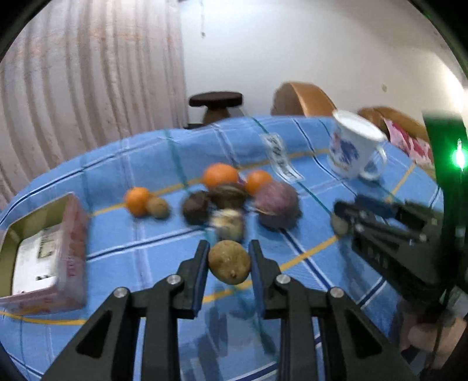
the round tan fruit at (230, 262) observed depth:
4 inches
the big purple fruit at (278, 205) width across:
2 inches
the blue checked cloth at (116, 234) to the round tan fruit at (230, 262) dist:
7 inches
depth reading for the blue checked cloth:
7 inches
